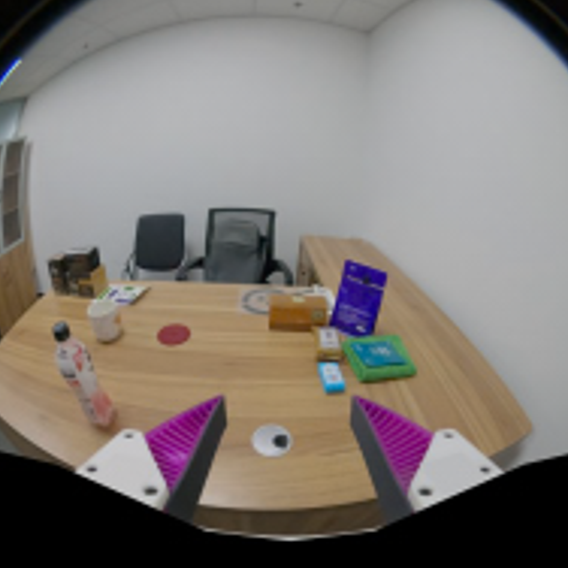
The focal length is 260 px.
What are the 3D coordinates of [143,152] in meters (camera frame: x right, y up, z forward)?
(-1.075, 1.025, 1.625)

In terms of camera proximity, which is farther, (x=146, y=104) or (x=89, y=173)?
(x=89, y=173)

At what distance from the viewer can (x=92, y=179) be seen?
5.363 feet

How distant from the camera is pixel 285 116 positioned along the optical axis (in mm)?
1622

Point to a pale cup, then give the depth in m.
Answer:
[107, 318], 0.539 m

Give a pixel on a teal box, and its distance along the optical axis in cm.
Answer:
(379,355), 57.6 cm

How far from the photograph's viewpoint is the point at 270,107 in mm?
1586

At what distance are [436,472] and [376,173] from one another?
1764 millimetres

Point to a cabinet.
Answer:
(4,231)

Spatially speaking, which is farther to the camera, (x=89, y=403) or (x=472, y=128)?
(x=472, y=128)

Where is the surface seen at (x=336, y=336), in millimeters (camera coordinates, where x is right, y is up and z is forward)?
(130, -129, 635)

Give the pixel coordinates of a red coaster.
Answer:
(173, 333)

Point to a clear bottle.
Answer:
[83,379]

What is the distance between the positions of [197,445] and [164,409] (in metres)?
0.413

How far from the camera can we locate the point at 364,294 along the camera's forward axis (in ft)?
2.187

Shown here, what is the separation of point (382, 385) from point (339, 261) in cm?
80.7

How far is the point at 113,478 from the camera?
55 mm

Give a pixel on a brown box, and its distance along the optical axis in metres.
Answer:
(297,309), 0.675 metres

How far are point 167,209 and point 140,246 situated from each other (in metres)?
0.370

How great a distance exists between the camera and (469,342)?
686 mm

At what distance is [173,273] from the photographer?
199.5cm

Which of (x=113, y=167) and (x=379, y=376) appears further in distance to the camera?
(x=113, y=167)

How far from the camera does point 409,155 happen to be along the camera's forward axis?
114.2cm
